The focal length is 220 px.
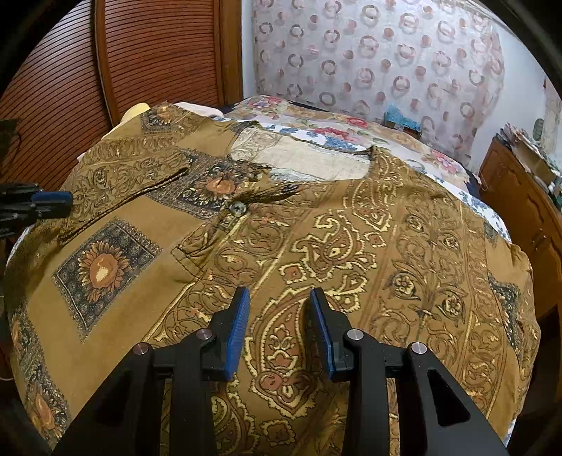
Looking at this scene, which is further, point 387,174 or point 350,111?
point 350,111

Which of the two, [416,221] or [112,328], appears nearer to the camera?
[112,328]

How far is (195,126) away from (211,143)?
0.071 metres

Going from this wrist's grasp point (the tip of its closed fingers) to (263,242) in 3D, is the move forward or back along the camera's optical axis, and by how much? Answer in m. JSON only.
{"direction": "forward", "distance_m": 0.038}

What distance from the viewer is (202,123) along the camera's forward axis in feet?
1.050

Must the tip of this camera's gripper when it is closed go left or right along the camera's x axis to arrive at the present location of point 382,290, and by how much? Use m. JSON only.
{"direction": "right", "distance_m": 0.068}

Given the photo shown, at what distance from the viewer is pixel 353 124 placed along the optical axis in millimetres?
1088

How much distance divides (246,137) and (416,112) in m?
1.837

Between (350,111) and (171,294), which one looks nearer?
(171,294)

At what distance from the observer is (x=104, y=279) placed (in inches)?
5.47

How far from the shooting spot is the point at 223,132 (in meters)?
0.308

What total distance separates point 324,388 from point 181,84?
4.148ft

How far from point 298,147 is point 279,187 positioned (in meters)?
0.102

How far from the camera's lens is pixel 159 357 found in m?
0.064

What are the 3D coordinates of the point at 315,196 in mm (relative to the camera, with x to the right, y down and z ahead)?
(31, -39, 202)

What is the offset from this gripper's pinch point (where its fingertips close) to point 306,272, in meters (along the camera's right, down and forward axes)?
(0.016, -0.014, 0.019)

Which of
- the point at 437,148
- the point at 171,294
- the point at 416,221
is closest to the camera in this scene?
the point at 171,294

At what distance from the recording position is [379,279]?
0.144m

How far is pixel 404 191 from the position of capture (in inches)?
8.48

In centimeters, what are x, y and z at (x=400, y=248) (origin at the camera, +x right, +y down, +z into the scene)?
(9.8, 0.8, 16.4)

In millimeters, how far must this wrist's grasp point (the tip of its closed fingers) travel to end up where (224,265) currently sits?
52

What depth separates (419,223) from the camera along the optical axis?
0.610ft

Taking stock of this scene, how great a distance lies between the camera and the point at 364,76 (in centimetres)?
138.6

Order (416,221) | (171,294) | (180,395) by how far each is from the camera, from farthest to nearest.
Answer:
(416,221) → (171,294) → (180,395)

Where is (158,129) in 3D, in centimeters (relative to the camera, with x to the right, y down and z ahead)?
(-19.6, -17.4, 27.9)

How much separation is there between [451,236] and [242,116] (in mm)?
1141

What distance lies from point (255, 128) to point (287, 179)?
15.1 centimetres
